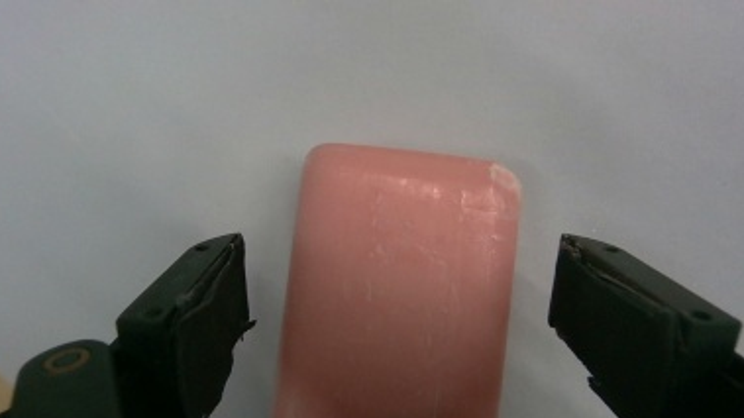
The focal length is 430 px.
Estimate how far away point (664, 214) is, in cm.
12.4
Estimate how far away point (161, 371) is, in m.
0.065
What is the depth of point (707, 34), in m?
0.126
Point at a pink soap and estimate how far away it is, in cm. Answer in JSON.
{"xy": [401, 273], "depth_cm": 9.2}
